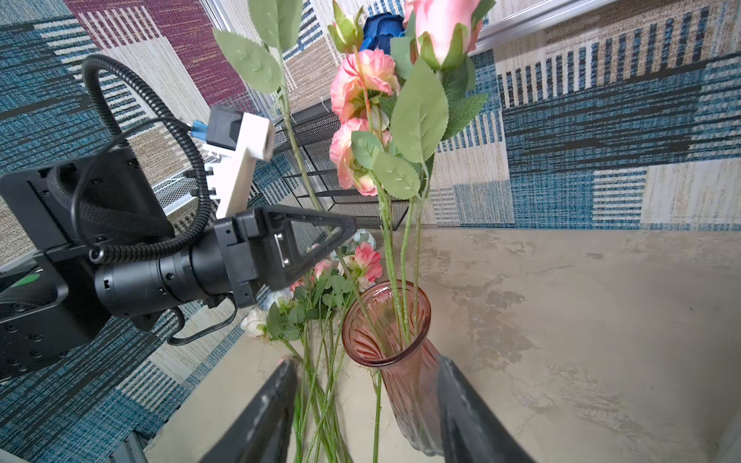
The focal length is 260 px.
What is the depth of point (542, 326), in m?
0.415
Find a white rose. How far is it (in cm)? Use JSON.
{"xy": [256, 319], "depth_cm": 64.5}
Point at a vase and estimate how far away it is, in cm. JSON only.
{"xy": [364, 341], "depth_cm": 28.6}
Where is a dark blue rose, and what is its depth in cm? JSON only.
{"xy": [384, 26], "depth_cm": 27.7}
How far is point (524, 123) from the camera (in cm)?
50.4
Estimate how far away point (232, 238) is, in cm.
18.1
